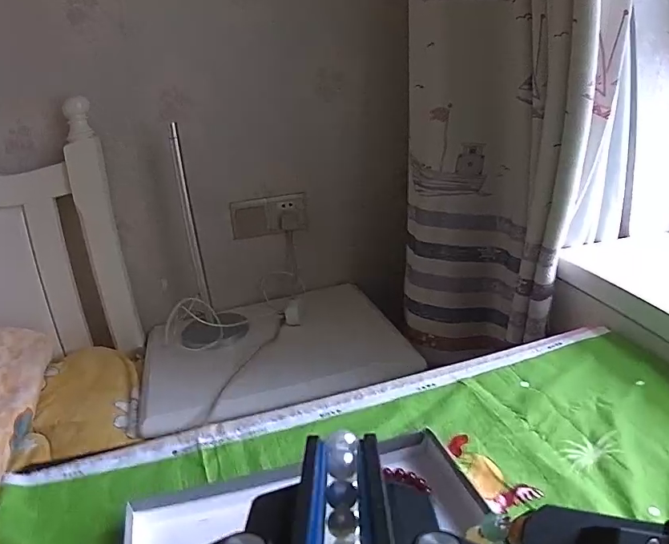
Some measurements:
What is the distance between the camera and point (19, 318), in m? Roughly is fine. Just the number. 0.98
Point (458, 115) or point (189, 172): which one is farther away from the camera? point (189, 172)
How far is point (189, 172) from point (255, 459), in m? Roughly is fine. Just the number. 0.75
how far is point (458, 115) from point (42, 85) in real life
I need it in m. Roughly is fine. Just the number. 0.86
